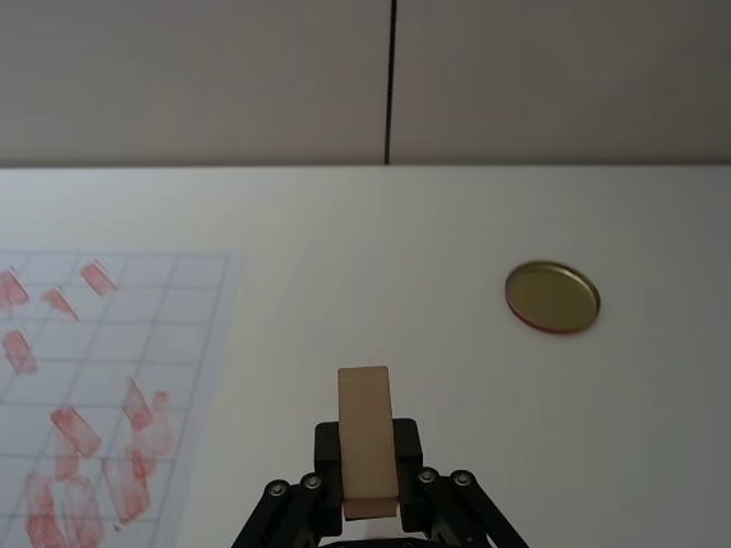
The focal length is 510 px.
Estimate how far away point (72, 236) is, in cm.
38.9
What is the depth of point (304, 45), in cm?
38.5
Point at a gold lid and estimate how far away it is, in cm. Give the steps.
Position in the image: (548, 294)
Opposite edges: (506, 297), (600, 297)
Apparent size = 600 − 506 = 94 px
Real size ≈ 6.5 cm
Depth = focal length × real size / apparent size = 510 × 6.5 / 94 = 35.3 cm
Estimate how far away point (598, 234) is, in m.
0.389
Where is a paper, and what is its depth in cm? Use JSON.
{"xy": [82, 354], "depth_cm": 32.6}
